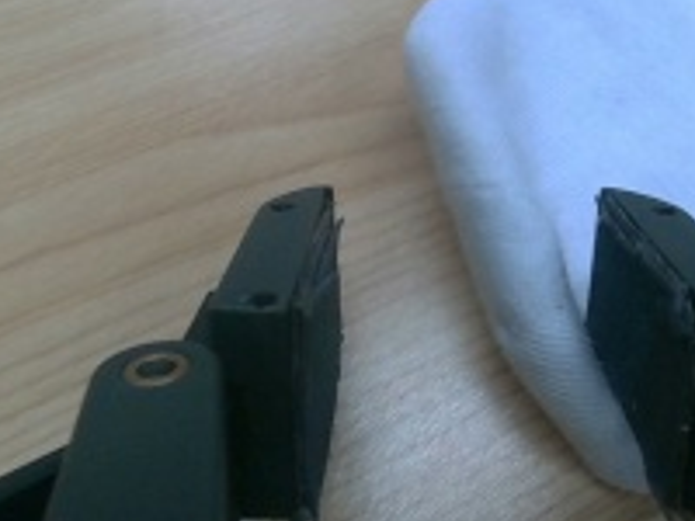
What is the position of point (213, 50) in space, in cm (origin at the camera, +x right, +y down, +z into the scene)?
(-2.3, -3.8, 13.7)

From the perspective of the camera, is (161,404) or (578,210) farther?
(578,210)

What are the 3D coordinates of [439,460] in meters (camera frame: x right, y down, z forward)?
(0.013, 0.027, 0.101)

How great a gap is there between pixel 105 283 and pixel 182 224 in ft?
0.048

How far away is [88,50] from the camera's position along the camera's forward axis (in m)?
0.138

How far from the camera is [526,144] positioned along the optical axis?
10.5cm

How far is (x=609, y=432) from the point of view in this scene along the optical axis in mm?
91

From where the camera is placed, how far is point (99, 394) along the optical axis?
0.070m

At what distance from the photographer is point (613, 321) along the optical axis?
8.7 cm

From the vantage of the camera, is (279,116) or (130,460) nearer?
(130,460)

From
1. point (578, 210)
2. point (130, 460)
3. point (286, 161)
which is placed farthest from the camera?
point (286, 161)

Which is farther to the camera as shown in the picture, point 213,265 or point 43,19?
point 43,19

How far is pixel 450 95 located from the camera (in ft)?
0.364

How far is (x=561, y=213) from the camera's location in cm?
10.0

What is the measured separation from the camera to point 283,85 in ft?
0.437

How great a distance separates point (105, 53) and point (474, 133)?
71mm

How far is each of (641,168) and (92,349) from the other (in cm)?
8.3

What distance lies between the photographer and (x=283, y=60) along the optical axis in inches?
5.35

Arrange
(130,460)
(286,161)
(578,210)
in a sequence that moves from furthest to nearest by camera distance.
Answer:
(286,161)
(578,210)
(130,460)

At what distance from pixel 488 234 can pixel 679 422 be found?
37 millimetres

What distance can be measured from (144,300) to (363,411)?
0.037 metres

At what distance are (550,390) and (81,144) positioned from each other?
85 millimetres

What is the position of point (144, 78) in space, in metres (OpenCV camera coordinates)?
(-0.035, -0.032, 0.135)
